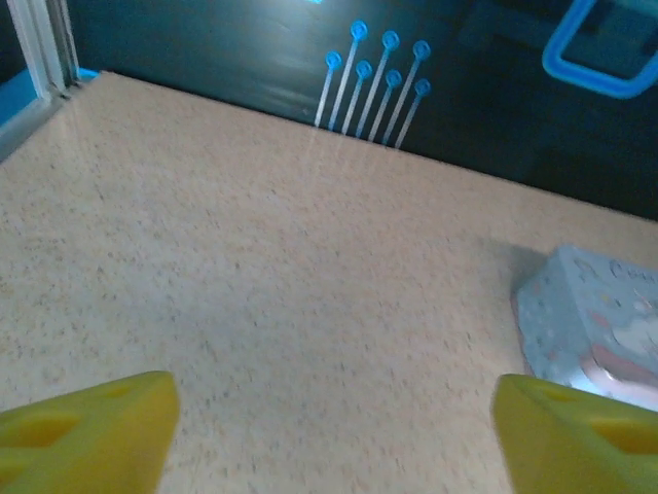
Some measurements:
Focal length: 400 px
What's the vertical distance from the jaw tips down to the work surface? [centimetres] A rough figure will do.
19cm
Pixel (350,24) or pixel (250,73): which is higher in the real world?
pixel (350,24)
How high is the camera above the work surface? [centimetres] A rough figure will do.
27cm
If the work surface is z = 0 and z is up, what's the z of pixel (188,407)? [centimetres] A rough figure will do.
0cm
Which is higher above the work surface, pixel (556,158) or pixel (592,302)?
pixel (592,302)
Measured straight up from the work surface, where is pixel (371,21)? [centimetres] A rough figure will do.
14cm
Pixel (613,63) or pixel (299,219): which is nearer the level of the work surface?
pixel (299,219)
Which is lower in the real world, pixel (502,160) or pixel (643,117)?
pixel (502,160)
